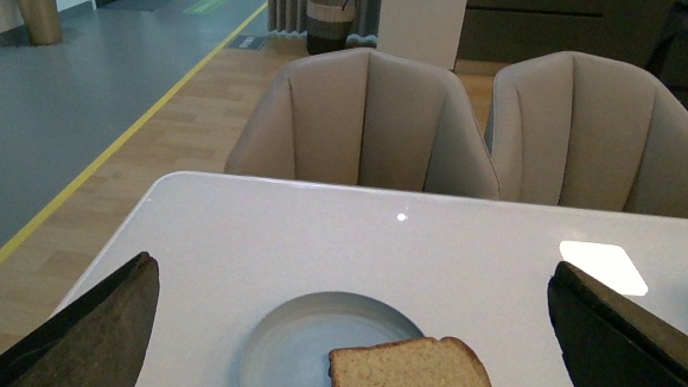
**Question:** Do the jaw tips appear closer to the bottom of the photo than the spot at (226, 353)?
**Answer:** No

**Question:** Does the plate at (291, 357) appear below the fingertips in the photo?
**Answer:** Yes

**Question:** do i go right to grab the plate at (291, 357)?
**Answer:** No

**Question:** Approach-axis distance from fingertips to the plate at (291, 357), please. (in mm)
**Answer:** 248

